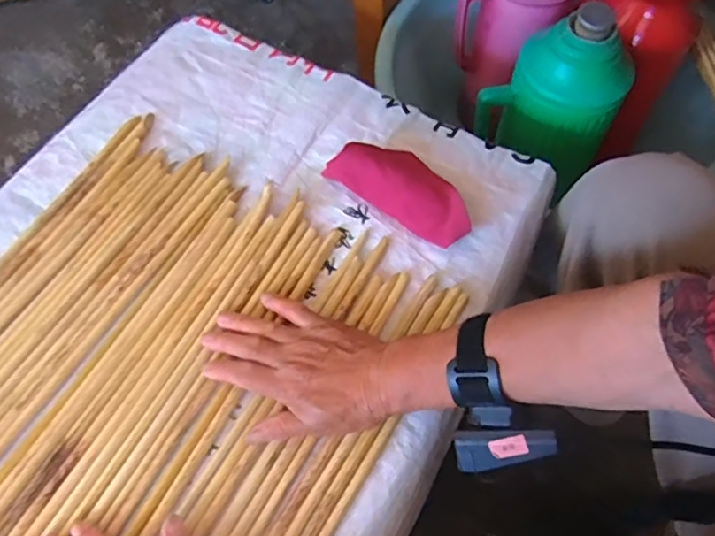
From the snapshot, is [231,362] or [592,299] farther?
[231,362]

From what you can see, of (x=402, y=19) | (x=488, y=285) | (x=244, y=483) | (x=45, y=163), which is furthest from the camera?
(x=402, y=19)

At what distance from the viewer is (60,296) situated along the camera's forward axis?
1.676 ft

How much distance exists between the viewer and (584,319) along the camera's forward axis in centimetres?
32.6

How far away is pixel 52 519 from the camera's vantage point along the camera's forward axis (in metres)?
0.436

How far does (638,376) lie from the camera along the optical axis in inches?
12.19

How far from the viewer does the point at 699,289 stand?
28.2 cm

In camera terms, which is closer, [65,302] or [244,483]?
[244,483]

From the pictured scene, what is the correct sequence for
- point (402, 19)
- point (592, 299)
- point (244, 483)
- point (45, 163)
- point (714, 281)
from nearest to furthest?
1. point (714, 281)
2. point (592, 299)
3. point (244, 483)
4. point (45, 163)
5. point (402, 19)

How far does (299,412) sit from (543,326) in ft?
0.634

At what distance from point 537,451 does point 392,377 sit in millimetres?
107

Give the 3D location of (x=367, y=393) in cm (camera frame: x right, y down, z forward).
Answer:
(0.8, 8.9, 43.1)

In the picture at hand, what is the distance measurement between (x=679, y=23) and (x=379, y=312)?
0.467 m

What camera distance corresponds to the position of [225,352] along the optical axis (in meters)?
0.477

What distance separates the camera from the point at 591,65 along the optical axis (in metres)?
0.578

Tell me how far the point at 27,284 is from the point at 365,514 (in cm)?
33.9

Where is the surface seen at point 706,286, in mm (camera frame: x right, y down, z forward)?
(169, 9, 280)

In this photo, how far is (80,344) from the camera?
49.7 cm

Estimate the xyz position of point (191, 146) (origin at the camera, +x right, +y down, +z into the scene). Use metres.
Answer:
(-0.162, -0.120, 0.580)

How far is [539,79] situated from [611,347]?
0.376 metres

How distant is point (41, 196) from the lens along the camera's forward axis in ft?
1.834

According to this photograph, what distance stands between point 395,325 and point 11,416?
30.6cm
